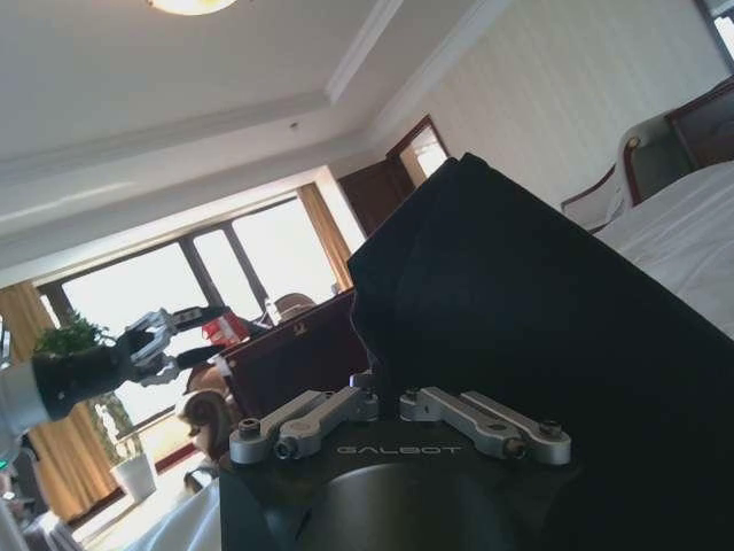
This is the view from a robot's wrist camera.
point x=213, y=99 camera range (metres) = 3.40
less depth (point x=420, y=40 vs point x=372, y=111) = point x=420, y=40
point x=229, y=242 camera range (metres) = 5.28
depth to point x=703, y=226 (metres) = 0.74
depth at point x=432, y=36 (metres) = 3.88
camera depth of point x=489, y=134 (metres) = 4.23
